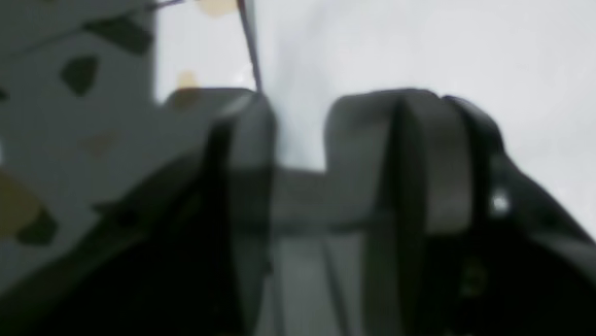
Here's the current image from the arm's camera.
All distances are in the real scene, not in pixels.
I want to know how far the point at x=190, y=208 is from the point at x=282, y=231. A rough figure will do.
3 centimeters.

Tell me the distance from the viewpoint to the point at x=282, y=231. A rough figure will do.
12 centimeters.

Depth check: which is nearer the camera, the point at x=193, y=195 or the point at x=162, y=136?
The point at x=193, y=195.

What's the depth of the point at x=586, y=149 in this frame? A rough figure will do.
12 centimeters.

